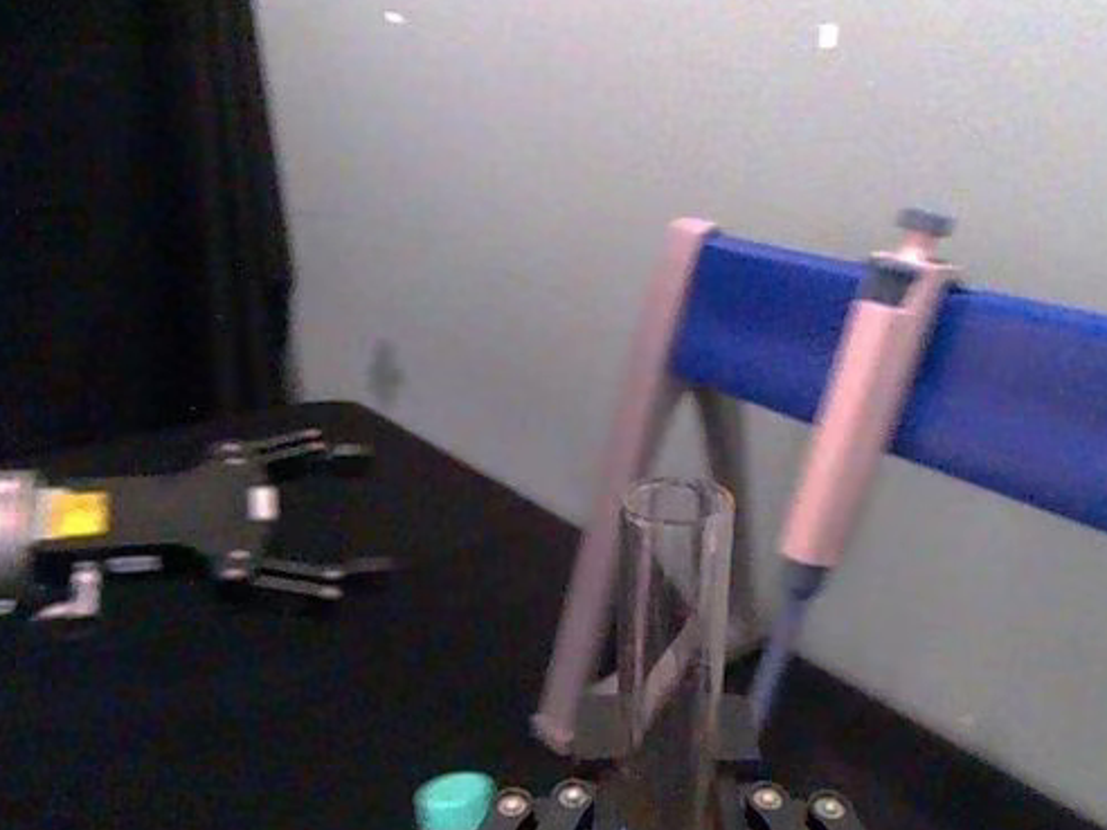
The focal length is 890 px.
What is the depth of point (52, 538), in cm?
37.8
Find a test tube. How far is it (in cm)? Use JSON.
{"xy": [676, 547], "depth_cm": 12.5}
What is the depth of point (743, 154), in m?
0.518
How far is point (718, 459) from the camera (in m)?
0.489
